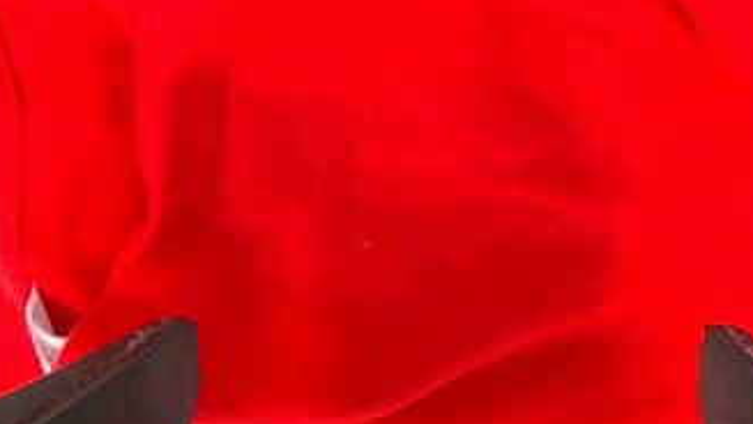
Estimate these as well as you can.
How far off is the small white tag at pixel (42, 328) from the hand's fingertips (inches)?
About 3.1 in
